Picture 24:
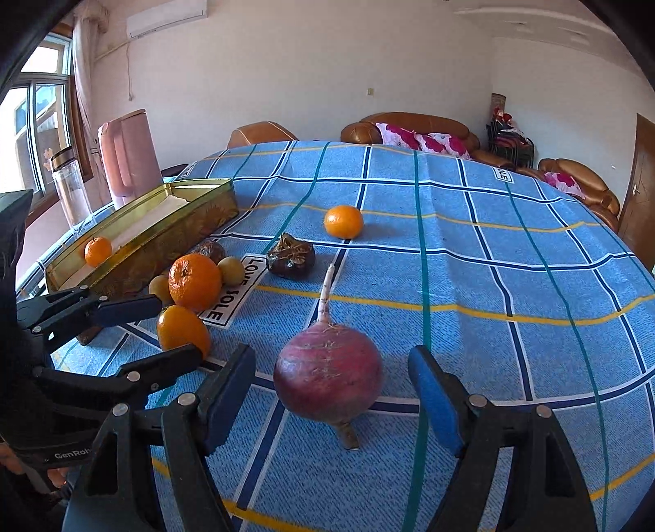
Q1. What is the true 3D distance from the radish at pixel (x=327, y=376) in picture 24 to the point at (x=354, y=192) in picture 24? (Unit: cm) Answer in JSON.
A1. {"result_cm": 30}

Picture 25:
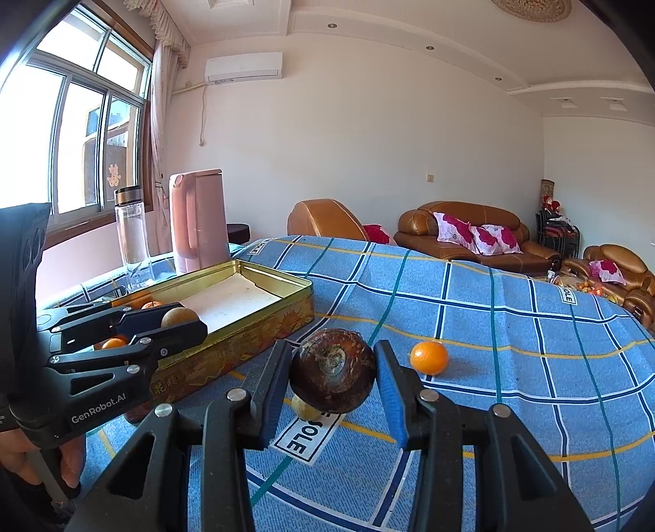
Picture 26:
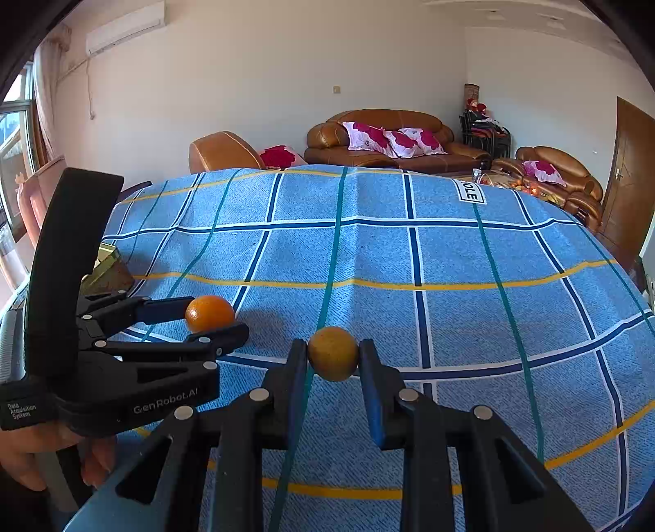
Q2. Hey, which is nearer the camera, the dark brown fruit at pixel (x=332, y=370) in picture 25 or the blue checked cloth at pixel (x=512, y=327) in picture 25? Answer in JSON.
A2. {"result": "dark brown fruit"}

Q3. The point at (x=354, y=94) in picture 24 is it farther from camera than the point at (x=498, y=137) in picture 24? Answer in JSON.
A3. {"result": false}

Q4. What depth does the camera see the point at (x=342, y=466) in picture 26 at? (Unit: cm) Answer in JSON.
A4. {"result_cm": 11}

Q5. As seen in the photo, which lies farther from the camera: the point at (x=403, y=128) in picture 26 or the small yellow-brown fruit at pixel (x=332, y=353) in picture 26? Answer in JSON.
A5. {"result": "point at (x=403, y=128) in picture 26"}

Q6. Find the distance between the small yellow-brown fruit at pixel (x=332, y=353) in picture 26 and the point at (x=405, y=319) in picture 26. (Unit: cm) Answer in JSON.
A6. {"result_cm": 9}

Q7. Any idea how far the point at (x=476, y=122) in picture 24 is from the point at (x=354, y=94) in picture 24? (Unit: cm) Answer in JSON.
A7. {"result_cm": 215}

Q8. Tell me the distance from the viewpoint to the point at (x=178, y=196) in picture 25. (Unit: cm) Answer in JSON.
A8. {"result_cm": 37}

